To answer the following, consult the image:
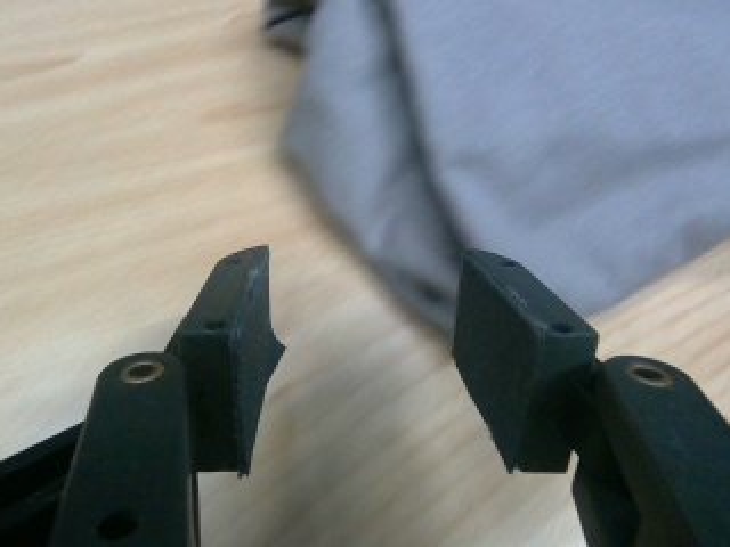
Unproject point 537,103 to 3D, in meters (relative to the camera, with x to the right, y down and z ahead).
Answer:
(0.053, -0.053, 0.159)

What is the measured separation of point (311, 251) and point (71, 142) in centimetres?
9.4

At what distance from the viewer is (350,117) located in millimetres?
159

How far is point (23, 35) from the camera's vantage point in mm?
193

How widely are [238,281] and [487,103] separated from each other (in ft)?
0.35

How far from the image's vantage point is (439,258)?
0.15m

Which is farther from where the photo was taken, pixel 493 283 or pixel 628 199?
pixel 628 199

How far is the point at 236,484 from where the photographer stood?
0.11 m

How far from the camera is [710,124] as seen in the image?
164mm

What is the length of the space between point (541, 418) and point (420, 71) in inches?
4.63

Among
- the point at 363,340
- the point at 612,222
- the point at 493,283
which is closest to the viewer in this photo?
the point at 493,283

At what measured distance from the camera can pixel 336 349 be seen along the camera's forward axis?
0.13 metres

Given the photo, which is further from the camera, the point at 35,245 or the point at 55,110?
the point at 55,110

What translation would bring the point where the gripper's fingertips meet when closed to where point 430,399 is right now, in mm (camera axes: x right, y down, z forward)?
(17, 25, 16)

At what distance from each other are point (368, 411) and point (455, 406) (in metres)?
0.02

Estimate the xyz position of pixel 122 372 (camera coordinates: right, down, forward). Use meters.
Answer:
(-0.034, 0.014, 0.066)

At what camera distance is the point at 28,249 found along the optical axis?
137 mm

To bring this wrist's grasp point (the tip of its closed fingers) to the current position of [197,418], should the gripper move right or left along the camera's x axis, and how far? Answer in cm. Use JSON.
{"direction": "left", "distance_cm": 2.5}

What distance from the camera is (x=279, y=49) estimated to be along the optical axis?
0.683 feet

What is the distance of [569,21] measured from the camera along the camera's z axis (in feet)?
0.56

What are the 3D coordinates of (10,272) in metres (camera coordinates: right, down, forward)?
(-0.101, 0.000, 0.132)

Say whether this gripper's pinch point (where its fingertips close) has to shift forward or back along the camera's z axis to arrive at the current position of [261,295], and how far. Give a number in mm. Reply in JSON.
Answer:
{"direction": "back", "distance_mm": 20}

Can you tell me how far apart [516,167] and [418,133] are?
0.103ft

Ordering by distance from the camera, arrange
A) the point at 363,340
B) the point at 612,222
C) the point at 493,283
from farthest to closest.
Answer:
the point at 612,222, the point at 363,340, the point at 493,283

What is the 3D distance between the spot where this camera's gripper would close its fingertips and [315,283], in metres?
0.03

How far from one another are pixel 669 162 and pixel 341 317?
11.4 centimetres
